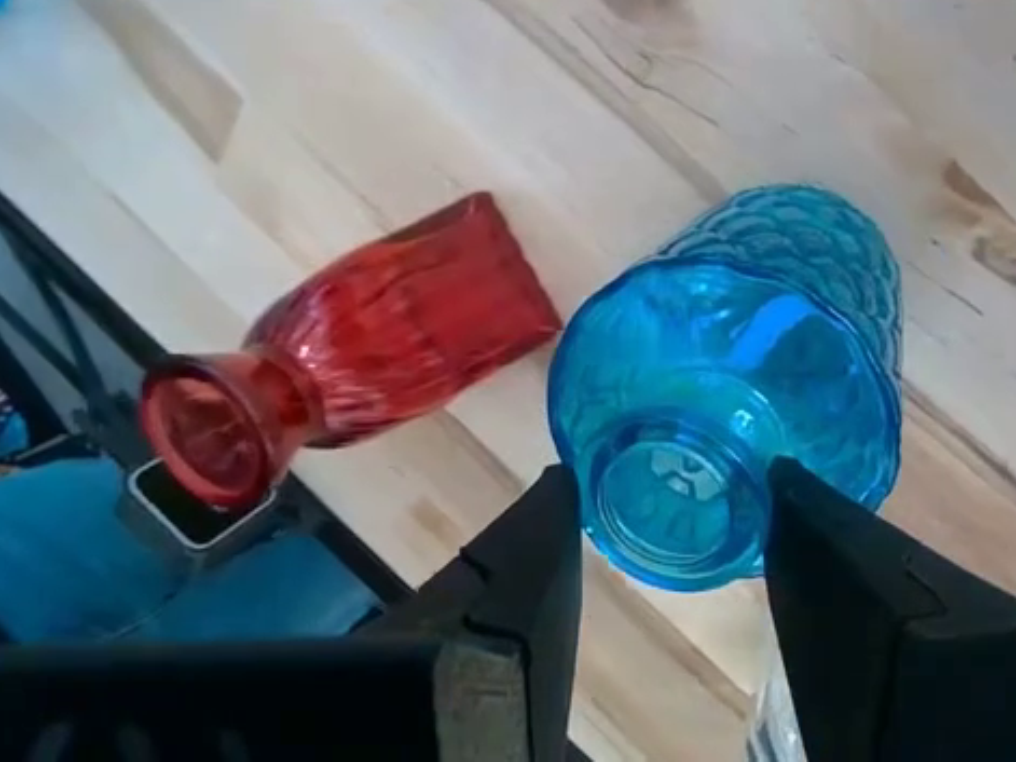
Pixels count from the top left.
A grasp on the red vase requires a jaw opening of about 0.04 metres.
